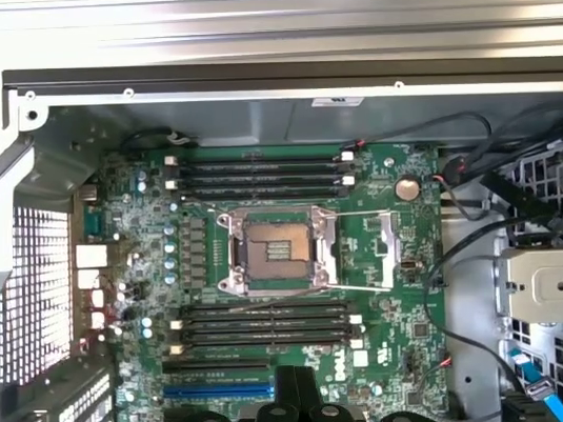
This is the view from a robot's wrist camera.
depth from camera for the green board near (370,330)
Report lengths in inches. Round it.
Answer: The green board near (370,330) sits about 14 in away.
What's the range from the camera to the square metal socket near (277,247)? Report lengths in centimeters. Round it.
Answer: 36 cm from the camera.
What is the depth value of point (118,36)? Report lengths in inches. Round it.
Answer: It's roughly 15 in from the lens.
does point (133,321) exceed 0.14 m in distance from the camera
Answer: yes
